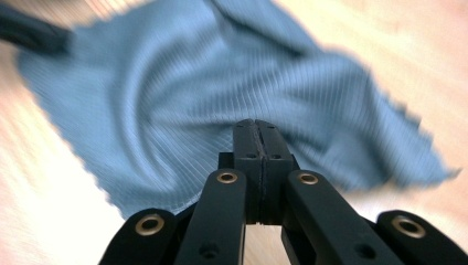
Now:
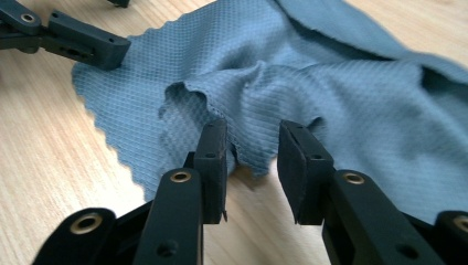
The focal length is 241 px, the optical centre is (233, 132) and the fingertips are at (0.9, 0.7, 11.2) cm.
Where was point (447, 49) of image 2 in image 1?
[355, 48]
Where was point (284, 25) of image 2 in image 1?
[215, 22]
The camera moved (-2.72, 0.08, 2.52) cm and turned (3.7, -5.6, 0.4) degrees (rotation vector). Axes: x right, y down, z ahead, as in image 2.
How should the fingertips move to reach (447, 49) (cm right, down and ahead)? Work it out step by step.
Match in image 1: (355, 48)
Lens distortion: small
With the camera's turn undone = (355, 48) rotated by (-3.7, 5.6, -0.4) degrees = (383, 60)
Disparity in x = 383 - 447 = -64 px
Pixels from centre = 383 - 233 = 150 px
Depth = (focal length * move right - pixels from centre * move ahead) / disparity = (241 * (-2.72) - 150 * 2.52) / (-64) = (-655.52 - 378) / (-64) = -1033.52 / (-64) = 16.1 cm
Right of the camera = (x - centre x) * depth / focal length = (447 - 233) * 16.1 / 241 = 14.3 cm
Down from the camera = (y - centre y) * depth / focal length = (49 - 132) * 16.1 / 241 = -5.5 cm
Offset = (right, down, depth) - fingertips = (14.3, -5.5, 16.1) - (0.9, 0.7, 11.2) = (13.4, -6.2, 4.9) cm
Is that point where the fingertips would close? no
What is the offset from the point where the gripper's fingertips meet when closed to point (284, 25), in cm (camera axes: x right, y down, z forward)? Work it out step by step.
Match in image 1: (215, 22)
Lens distortion: small
With the camera's turn undone = (215, 22) rotated by (-3.7, 5.6, -0.4) degrees = (238, 41)
Disparity in x = 238 - 284 = -46 px
Pixels from centre = 238 - 233 = 5 px
Depth = (focal length * move right - pixels from centre * move ahead) / disparity = (241 * (-2.72) - 5 * 2.52) / (-46) = (-655.52 - 12.6) / (-46) = -668.12 / (-46) = 14.5 cm
Right of the camera = (x - centre x) * depth / focal length = (284 - 233) * 14.5 / 241 = 3.1 cm
Down from the camera = (y - centre y) * depth / focal length = (25 - 132) * 14.5 / 241 = -6.4 cm
Offset = (right, down, depth) - fingertips = (3.1, -6.4, 14.5) - (0.9, 0.7, 11.2) = (2.2, -7.1, 3.3) cm
Is that point where the fingertips would close? no
